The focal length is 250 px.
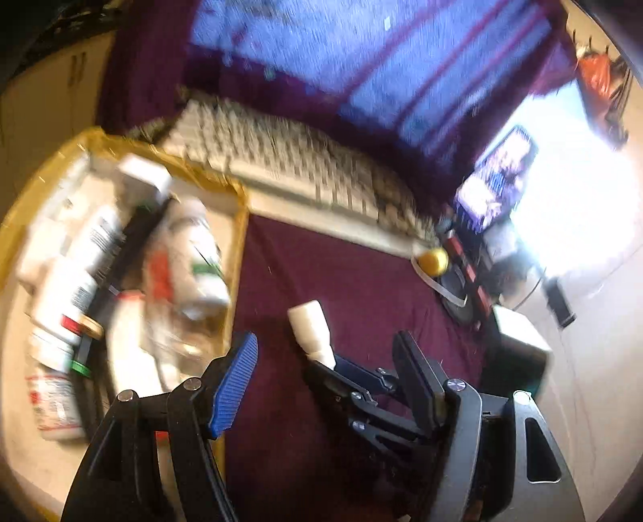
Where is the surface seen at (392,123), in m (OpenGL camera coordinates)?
(0.097, 0.207, -0.290)

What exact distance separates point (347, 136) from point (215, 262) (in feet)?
0.90

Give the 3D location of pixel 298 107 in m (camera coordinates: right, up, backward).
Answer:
(-0.030, 0.202, -0.254)

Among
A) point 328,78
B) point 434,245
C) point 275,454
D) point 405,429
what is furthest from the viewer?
point 434,245

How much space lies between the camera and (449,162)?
0.996 ft

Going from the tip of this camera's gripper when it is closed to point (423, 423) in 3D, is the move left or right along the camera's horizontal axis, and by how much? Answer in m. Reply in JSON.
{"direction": "right", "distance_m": 0.034}

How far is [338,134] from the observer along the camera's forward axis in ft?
1.01

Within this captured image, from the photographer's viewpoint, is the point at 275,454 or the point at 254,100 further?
the point at 254,100

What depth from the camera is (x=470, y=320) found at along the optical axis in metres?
0.36

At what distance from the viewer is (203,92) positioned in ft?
0.68

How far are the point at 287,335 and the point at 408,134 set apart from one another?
1.033 ft

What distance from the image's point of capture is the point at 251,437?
137 millimetres

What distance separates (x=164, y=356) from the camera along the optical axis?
4.39 inches

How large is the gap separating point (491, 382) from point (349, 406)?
0.09 meters

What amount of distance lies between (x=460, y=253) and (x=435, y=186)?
0.515ft

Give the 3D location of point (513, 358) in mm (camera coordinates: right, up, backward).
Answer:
(94, -43, -89)

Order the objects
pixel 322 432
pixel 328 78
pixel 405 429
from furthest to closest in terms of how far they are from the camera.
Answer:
pixel 328 78 → pixel 322 432 → pixel 405 429

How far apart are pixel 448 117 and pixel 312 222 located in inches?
9.89

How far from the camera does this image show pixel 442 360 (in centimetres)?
28.5

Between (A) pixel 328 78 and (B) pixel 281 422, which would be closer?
(B) pixel 281 422

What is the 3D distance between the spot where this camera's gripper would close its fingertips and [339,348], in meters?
0.09

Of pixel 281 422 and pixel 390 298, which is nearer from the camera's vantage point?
pixel 281 422

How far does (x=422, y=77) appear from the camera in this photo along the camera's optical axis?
0.22 m

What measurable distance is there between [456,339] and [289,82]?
1.372 feet

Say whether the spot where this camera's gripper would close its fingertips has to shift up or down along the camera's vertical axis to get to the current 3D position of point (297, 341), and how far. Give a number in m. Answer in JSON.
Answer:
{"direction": "down", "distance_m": 0.021}

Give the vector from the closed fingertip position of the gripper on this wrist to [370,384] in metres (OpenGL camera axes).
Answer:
(0.035, -0.048, -0.034)

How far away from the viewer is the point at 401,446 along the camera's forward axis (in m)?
0.11
